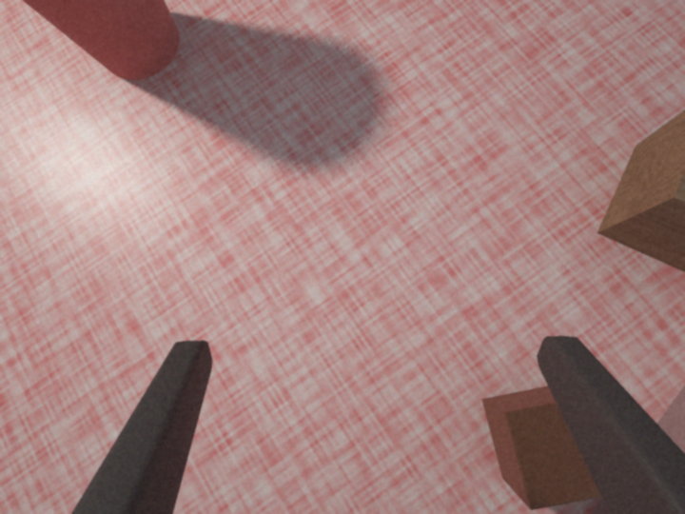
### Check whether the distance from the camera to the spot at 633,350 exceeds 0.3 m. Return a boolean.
False

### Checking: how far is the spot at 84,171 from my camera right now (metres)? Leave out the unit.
0.227

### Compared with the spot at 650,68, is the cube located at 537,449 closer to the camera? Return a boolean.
True

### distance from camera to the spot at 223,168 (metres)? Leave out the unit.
0.220

